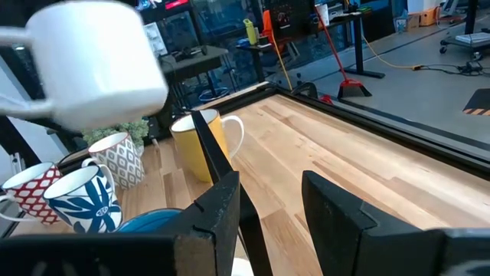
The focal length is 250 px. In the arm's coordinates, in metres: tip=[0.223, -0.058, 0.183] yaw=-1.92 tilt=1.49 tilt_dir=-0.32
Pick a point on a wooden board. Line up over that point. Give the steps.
Wooden board: pixel (298, 140)
Spot straight below the gripper: below the image
Gap right in the image ≈ 0.046 m
Gap up in the image ≈ 0.388 m
Image right, in the arm's axes = (cos(yaw), sin(yaw)) = (cos(-1.92), sin(-1.92)) = (-0.342, -0.940)
Image up, in the arm's axes = (-sin(yaw), cos(yaw)) = (0.940, -0.342)
Move = gap right × image right + gap up × image up = 0.046 × (-0.342, -0.940) + 0.388 × (0.940, -0.342) = (0.349, -0.176) m
New position = tip + move = (0.223, -0.058) + (0.349, -0.176) = (0.572, -0.234) m
Length of the move = √(0.349² + (-0.176)²) = 0.391 m
Lined up to begin with (within 0.02 m)? 0.391 ≥ 0.02, so no
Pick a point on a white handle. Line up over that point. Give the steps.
White handle: pixel (233, 152)
Spot straight below the gripper: below the image
Gap right in the image ≈ -0.089 m
Gap up in the image ≈ 0.349 m
Image right, in the arm's axes = (cos(yaw), sin(yaw)) = (cos(-1.92), sin(-1.92)) = (-0.342, -0.940)
Image up, in the arm's axes = (-sin(yaw), cos(yaw)) = (0.940, -0.342)
Move = gap right × image right + gap up × image up = -0.089 × (-0.342, -0.940) + 0.349 × (0.940, -0.342) = (0.358, -0.036) m
New position = tip + move = (0.223, -0.058) + (0.358, -0.036) = (0.581, -0.094) m
Length of the move = √(0.358² + (-0.036)²) = 0.360 m
Lined up to begin with (within 0.02 m)? 0.360 ≥ 0.02, so no
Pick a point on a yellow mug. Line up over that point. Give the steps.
Yellow mug: pixel (182, 129)
Spot straight below the gripper: below the image
Gap right in the image ≈ -0.164 m
Gap up in the image ≈ 0.333 m
Image right, in the arm's axes = (cos(yaw), sin(yaw)) = (cos(-1.92), sin(-1.92)) = (-0.342, -0.940)
Image up, in the arm's axes = (-sin(yaw), cos(yaw)) = (0.940, -0.342)
Move = gap right × image right + gap up × image up = -0.164 × (-0.342, -0.940) + 0.333 × (0.940, -0.342) = (0.369, 0.040) m
New position = tip + move = (0.223, -0.058) + (0.369, 0.040) = (0.592, -0.018) m
Length of the move = √(0.369² + 0.040²) = 0.371 m
Lined up to begin with (within 0.02 m)? 0.371 ≥ 0.02, so no
